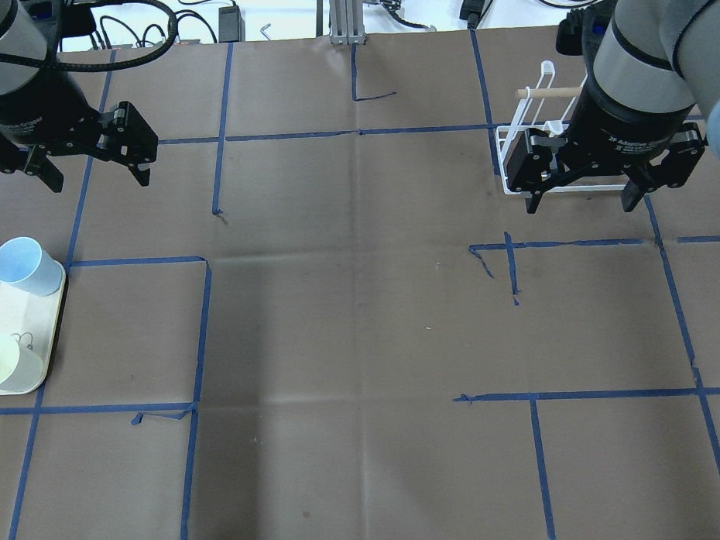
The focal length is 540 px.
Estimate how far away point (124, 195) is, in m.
0.95
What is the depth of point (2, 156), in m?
0.50
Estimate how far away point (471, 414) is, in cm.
77.1
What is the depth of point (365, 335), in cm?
82.6
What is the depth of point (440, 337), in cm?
82.3
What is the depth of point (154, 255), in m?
0.90
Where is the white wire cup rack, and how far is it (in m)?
(543, 109), 0.975 m
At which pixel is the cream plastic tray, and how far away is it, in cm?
(3, 309), 87.3 cm
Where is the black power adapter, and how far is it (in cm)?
(231, 23), 121.2 cm
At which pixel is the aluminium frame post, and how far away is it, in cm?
(346, 24), 102.7 cm
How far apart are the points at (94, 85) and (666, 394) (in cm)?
113.2
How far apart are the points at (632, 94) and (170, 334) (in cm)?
70.8
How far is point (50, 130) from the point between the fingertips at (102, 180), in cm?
13.0
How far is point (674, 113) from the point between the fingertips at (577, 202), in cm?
16.2
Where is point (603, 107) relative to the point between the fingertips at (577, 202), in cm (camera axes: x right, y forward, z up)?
-4.4, -14.7, 5.3
